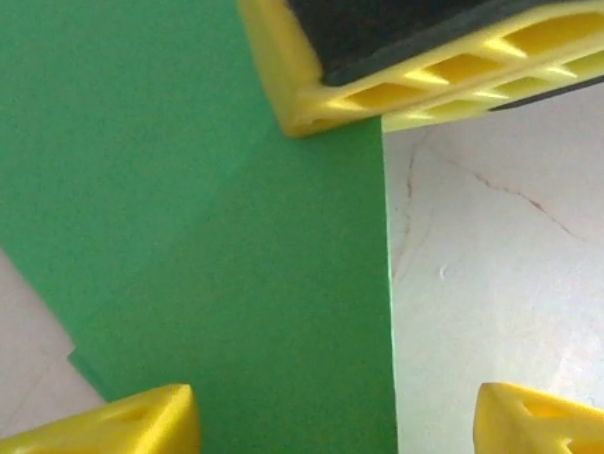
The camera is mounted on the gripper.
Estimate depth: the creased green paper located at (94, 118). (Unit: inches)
approximately 5.1 inches
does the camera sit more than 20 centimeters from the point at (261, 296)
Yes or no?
no
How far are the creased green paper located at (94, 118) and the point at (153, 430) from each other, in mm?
approximately 81 millimeters
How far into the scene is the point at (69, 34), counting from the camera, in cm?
approximately 13.4 centimeters
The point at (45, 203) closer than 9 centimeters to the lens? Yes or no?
no
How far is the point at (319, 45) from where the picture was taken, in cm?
approximately 5.9 centimeters
